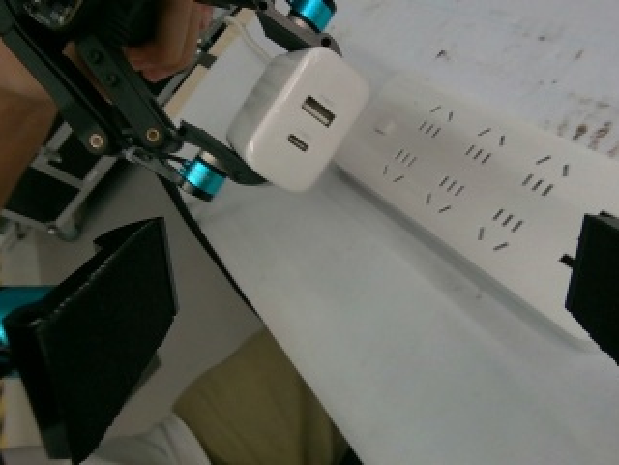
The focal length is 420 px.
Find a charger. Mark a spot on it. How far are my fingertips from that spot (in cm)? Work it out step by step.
Where the fingertips would meet: at (361, 256), depth ≈ 11.2 cm
Charger: at (300, 121), depth ≈ 13.7 cm
Forward = object depth - fingertip depth = 13.7 - 11.2 = 2.5 cm
Right of the fingertips ≈ -1.8 cm
Down from the fingertips ≈ -4.3 cm
Distance = √(forward² + right² + down²) = √(2.5² + (-1.8)² + (-4.3)²) = 5.3 cm
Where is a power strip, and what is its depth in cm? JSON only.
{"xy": [500, 194], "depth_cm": 23.9}
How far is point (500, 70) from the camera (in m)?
0.30
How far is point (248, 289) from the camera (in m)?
0.35
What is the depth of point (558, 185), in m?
0.22
